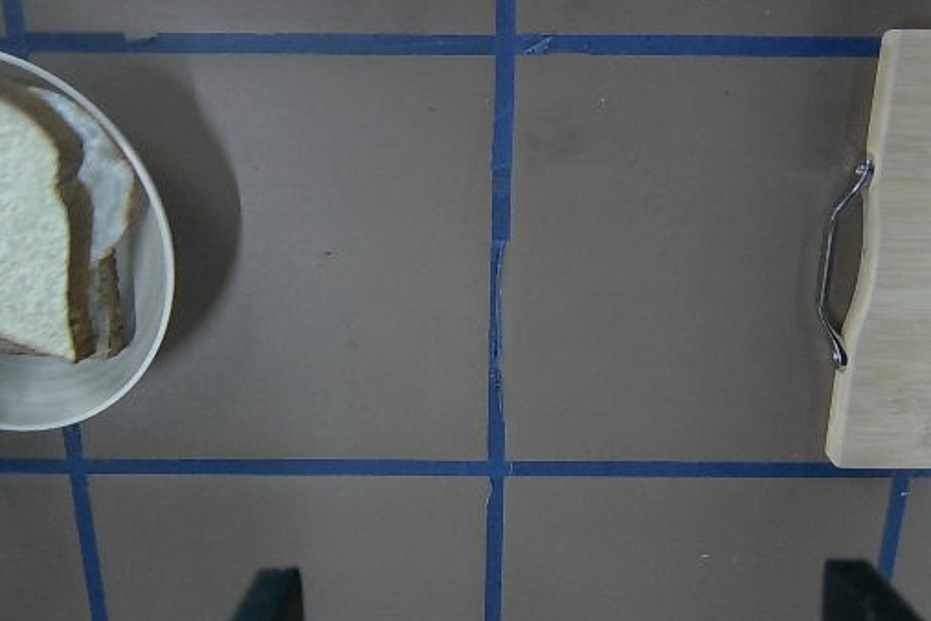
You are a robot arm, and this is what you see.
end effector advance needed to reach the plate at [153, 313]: 29.8 cm
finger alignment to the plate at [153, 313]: left by 19.5 cm and up by 0.5 cm
